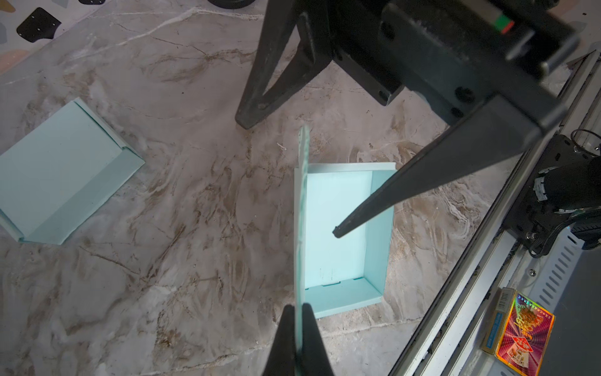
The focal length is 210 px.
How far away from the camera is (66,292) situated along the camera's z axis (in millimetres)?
275

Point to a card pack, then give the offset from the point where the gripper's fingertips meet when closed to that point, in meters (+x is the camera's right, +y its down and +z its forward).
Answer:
[520,328], offset (0.295, 0.109, 0.183)

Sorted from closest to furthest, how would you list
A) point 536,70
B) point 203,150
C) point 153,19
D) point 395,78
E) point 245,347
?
point 536,70
point 395,78
point 245,347
point 203,150
point 153,19

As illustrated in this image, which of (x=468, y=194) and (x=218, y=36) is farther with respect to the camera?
(x=218, y=36)

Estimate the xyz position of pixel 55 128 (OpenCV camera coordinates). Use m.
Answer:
(-0.316, -0.085, 0.277)

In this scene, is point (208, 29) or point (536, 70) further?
point (208, 29)

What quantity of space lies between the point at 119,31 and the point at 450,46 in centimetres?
50.5

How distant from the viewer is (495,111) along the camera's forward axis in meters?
0.071

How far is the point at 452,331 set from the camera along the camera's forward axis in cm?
29.6

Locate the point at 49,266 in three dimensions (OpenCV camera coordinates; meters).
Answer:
(-0.329, 0.085, 0.280)

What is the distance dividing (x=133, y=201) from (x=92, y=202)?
0.045 metres

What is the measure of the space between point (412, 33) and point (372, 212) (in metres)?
0.069

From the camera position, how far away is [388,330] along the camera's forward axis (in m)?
0.290

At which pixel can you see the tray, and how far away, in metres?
[335, 260], 0.237 metres

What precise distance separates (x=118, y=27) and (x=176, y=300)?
0.434m

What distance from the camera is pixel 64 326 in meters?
0.267

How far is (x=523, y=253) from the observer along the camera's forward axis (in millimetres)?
325

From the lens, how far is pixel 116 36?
1.177ft

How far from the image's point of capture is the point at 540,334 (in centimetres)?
27.4
